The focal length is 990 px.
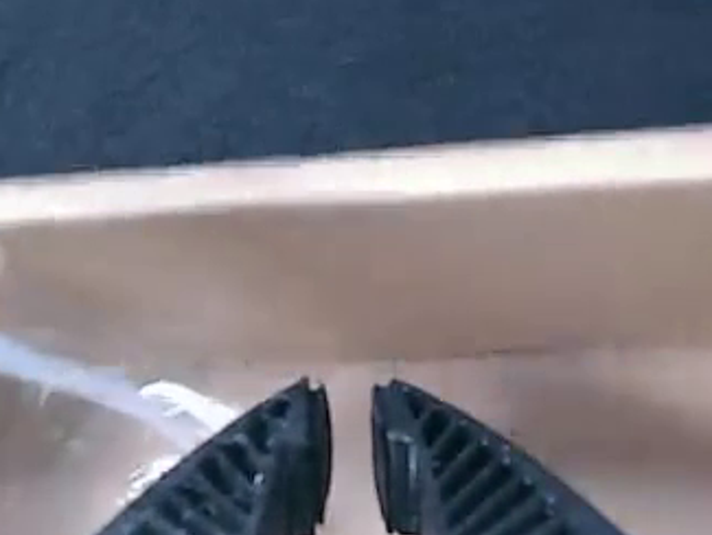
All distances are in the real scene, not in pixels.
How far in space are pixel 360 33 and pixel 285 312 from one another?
6.5 centimetres

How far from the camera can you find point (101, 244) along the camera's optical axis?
0.432ft

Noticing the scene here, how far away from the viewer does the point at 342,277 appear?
13.2cm

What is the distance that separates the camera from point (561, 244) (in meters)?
0.12

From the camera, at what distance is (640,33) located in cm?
16.6

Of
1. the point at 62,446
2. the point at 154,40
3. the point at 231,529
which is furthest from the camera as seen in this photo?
the point at 154,40

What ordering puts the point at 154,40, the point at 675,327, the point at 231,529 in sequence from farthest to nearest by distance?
1. the point at 154,40
2. the point at 675,327
3. the point at 231,529

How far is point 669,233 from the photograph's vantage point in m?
0.11

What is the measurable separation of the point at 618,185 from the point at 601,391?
49 millimetres

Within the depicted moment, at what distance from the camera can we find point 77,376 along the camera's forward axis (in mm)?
167

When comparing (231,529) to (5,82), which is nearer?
(231,529)

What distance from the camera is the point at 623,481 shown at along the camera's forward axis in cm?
13.7

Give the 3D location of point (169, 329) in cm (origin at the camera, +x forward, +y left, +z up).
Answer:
(15.6, 2.9, -1.0)

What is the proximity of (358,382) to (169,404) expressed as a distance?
0.03m

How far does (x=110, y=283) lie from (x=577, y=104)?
8.0cm

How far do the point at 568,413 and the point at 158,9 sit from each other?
119mm

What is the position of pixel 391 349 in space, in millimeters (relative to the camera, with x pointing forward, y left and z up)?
(153, -5, -13)

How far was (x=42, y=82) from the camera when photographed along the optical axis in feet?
0.68

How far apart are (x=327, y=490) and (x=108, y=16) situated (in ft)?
0.40

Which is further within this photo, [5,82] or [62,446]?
[5,82]

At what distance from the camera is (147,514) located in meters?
0.10

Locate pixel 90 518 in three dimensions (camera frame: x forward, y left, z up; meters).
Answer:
(0.163, 0.042, -0.040)
